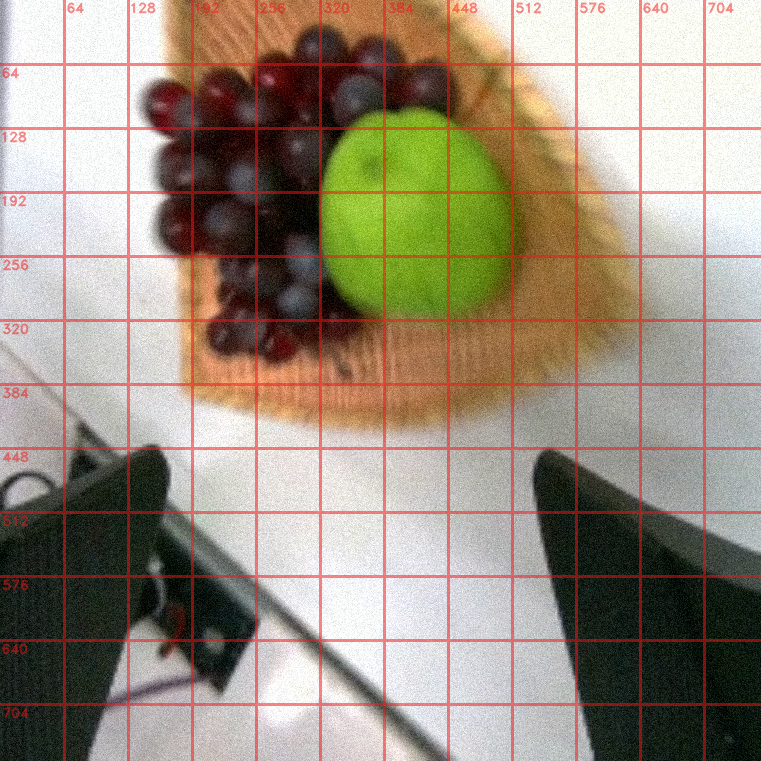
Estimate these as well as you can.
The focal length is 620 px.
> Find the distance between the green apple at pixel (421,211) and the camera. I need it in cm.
19 cm
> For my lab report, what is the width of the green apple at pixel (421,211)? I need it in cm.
7 cm
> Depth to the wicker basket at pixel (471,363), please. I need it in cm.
27 cm
